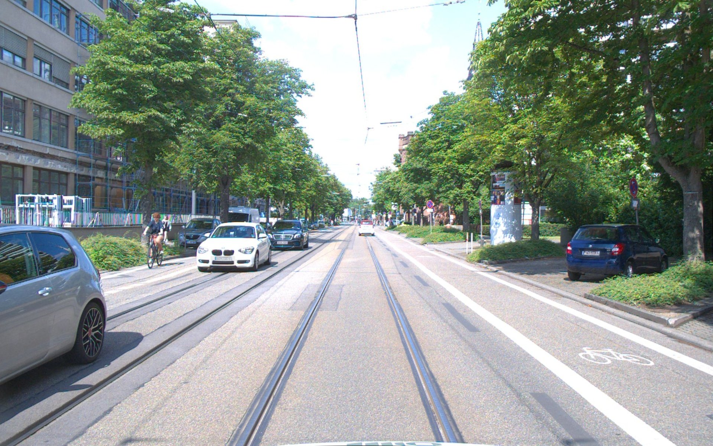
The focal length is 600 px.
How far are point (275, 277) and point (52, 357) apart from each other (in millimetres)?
10421

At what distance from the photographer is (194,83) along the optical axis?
25173 mm

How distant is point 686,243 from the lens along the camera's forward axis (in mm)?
14402

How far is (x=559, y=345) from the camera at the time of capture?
7.65m

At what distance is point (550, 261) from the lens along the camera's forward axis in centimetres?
2380

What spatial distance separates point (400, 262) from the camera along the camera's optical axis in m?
22.4

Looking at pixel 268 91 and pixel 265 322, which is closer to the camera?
pixel 265 322

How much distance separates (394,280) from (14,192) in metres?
32.5

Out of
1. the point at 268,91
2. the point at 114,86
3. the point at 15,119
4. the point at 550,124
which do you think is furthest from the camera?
the point at 15,119

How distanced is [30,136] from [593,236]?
37.3 m

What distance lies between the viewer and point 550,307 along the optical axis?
1124 cm

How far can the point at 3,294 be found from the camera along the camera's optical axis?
4684 millimetres

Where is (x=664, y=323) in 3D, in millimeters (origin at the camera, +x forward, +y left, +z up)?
(9288, -4673, -1534)

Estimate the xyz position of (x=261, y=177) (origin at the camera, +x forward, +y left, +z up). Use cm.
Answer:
(4891, 825, 323)

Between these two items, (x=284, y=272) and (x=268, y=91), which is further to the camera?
(x=268, y=91)

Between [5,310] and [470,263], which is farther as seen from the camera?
[470,263]

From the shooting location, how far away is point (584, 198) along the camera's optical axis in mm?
32139

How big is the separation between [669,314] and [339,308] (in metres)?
5.49

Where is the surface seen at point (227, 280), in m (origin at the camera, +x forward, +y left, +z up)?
(15.64, 3.53, -1.50)

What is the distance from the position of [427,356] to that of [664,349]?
3168 mm

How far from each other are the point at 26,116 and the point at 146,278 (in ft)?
96.6

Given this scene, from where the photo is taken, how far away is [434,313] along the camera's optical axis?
1012cm

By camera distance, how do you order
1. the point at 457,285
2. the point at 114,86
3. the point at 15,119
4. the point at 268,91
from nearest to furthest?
1. the point at 457,285
2. the point at 114,86
3. the point at 268,91
4. the point at 15,119
